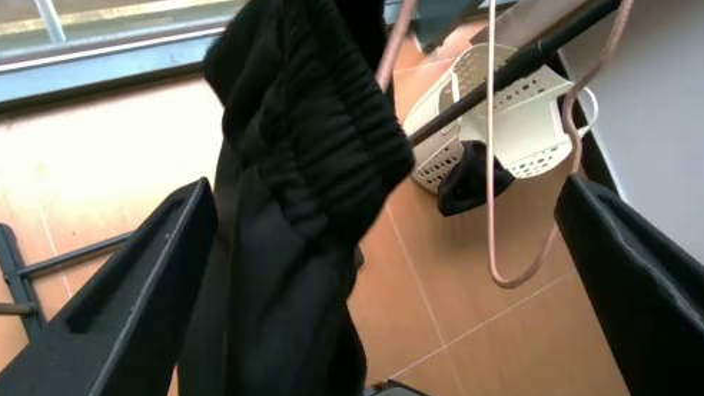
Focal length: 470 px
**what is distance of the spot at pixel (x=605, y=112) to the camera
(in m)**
1.53 meters

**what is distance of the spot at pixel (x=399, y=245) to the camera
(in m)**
1.36 meters

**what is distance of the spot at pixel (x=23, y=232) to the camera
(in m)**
1.02 meters

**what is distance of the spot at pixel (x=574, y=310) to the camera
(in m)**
1.52 meters

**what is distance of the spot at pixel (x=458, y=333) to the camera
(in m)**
1.35 meters

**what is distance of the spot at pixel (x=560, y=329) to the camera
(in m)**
1.48 meters

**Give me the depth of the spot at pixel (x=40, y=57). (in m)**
1.07 meters

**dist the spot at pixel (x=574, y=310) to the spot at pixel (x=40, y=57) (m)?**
1.67 meters

